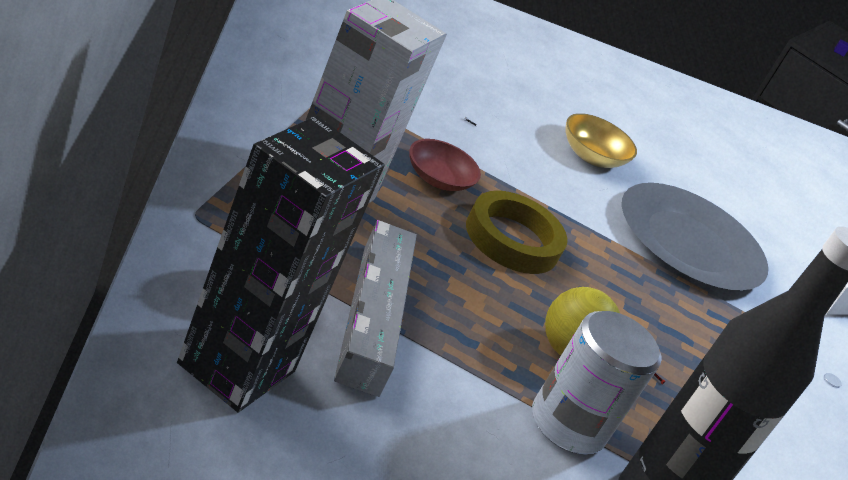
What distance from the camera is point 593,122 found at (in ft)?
4.872

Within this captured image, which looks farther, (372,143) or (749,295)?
(749,295)

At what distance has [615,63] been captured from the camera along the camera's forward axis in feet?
5.623

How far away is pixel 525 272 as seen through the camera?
1.207 m

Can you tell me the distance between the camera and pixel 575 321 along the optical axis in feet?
3.534

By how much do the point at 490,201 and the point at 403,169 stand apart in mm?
104

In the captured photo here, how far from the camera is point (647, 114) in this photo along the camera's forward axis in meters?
1.619

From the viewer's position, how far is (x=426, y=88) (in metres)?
1.439

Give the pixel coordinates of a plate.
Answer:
[695,236]

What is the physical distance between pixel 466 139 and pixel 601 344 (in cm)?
46.9

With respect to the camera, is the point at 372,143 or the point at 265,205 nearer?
the point at 265,205

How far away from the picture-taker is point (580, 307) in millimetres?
1080

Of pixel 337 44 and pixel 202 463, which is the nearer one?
pixel 202 463

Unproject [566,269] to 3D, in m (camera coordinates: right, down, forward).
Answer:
(0.151, 0.031, 1.242)

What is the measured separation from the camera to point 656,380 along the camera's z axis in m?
1.149

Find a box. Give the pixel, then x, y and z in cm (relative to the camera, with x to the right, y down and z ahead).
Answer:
(376, 76), at (-4.3, -14.9, 106.9)

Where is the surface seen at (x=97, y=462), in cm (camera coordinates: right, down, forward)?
(-23.1, 15.7, 82.9)

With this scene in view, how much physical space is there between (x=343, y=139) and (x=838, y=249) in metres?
0.365

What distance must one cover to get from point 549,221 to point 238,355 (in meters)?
0.470
